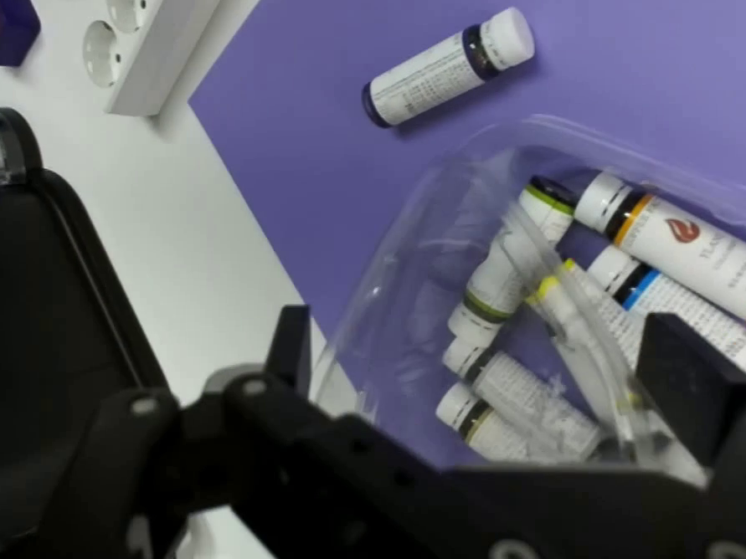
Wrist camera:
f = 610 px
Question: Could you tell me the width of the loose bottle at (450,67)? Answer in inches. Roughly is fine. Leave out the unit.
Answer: 1

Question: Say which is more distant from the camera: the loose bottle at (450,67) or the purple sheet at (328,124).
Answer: purple sheet

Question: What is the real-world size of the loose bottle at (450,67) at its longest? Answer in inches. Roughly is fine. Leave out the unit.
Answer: 3

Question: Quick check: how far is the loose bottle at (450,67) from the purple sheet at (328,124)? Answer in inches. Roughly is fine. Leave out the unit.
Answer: 4

